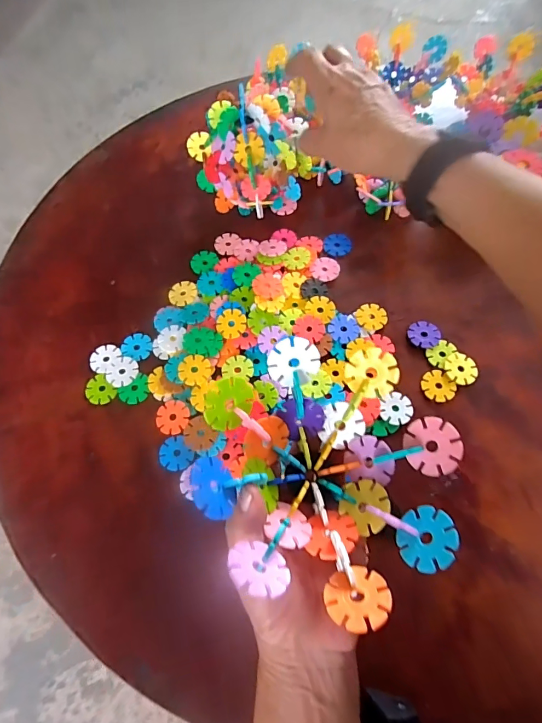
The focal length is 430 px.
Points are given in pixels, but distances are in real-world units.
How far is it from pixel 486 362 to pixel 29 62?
5.843 ft

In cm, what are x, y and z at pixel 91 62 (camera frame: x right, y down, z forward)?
(-61.7, -102.6, 145.9)

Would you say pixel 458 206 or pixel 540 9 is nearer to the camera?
pixel 458 206

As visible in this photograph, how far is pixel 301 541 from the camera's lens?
238mm

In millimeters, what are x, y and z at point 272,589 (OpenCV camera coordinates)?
(1, 107, 199)

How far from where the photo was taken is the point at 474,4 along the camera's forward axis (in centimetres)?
146.3

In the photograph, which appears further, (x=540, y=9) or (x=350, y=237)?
(x=540, y=9)

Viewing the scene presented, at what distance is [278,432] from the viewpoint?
0.877ft

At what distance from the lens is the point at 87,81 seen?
1428mm

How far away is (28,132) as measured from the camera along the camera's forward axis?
133.9 cm

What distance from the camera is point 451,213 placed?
29.2cm

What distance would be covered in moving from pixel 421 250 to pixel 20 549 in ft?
1.611

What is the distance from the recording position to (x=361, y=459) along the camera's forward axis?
10.58 inches

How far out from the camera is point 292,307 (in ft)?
1.470

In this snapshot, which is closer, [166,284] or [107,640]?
[107,640]

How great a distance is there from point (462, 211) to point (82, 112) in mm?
1506

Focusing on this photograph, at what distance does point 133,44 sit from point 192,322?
157.7 cm

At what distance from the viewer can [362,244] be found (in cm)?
49.2

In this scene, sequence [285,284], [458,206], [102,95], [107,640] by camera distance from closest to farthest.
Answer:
1. [458,206]
2. [107,640]
3. [285,284]
4. [102,95]

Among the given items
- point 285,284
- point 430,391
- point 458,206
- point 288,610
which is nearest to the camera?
point 288,610

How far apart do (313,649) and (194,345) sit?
0.911 feet

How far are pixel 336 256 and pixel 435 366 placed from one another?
0.166 m

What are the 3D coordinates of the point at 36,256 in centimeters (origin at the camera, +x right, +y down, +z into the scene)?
(-26.6, -12.0, 48.3)
